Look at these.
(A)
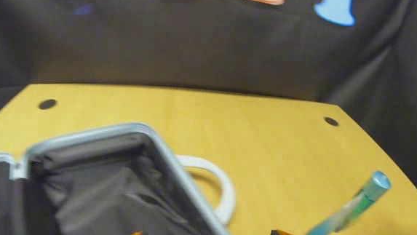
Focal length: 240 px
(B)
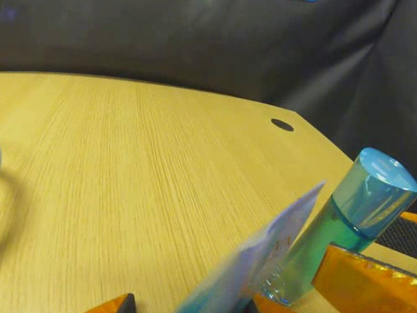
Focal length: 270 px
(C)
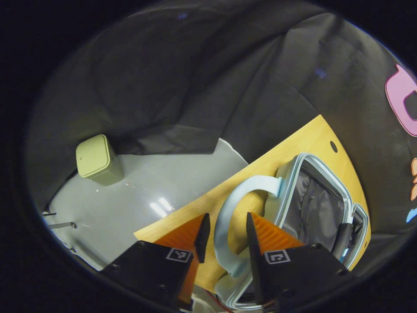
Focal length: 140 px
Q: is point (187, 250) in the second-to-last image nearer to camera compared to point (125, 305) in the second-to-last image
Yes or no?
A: No.
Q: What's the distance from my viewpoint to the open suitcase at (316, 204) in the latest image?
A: Approximately 6.8 inches.
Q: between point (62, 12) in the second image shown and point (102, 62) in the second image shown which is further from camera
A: It's point (102, 62) in the second image shown.
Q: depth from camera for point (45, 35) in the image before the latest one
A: The camera is 16.5 inches from point (45, 35) in the image before the latest one.
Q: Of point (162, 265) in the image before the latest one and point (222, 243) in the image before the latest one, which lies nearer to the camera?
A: Point (162, 265) in the image before the latest one sits closer.
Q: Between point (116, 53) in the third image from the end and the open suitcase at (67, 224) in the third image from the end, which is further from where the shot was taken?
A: Point (116, 53) in the third image from the end is more distant.
